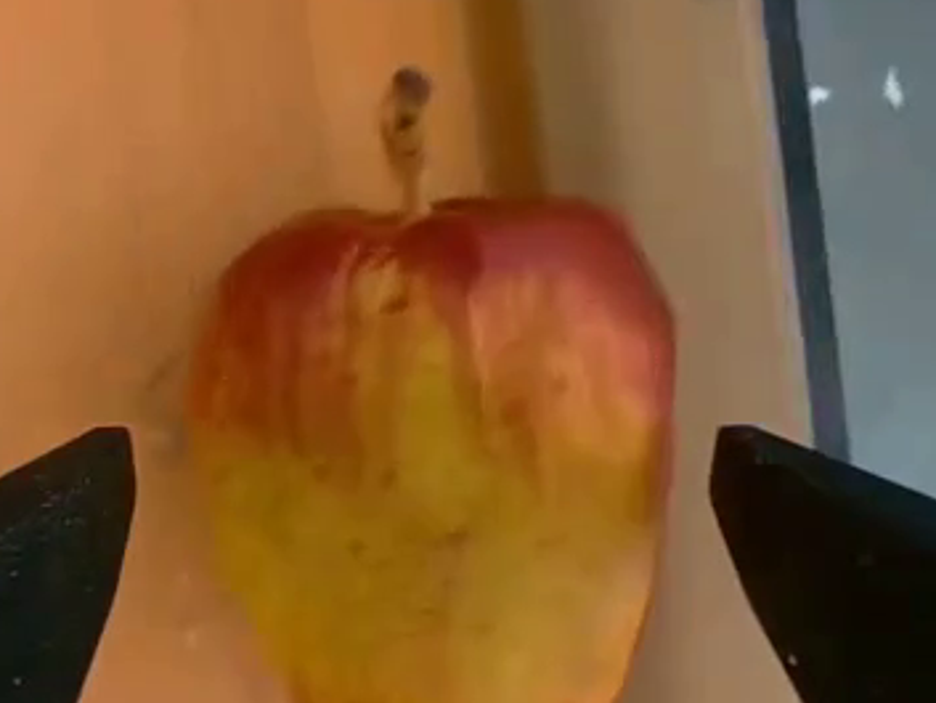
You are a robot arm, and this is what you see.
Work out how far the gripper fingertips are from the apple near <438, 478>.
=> ~6 millimetres
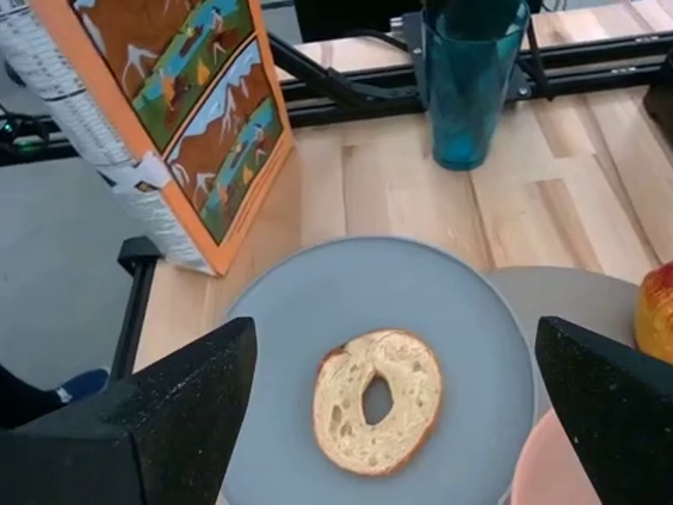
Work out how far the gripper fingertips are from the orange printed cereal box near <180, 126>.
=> ~304 millimetres
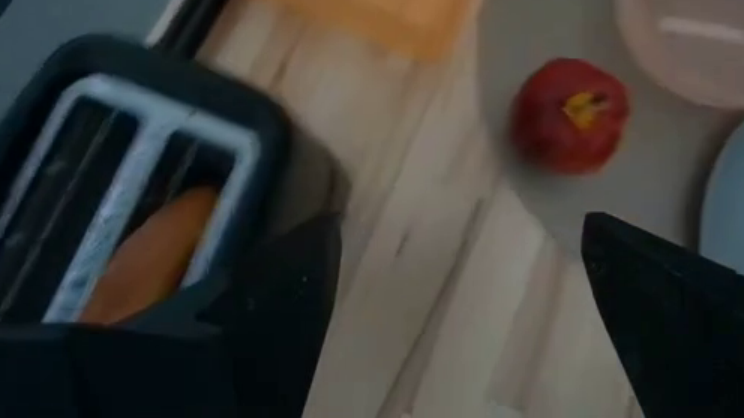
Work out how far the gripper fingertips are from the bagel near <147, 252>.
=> ~147 millimetres
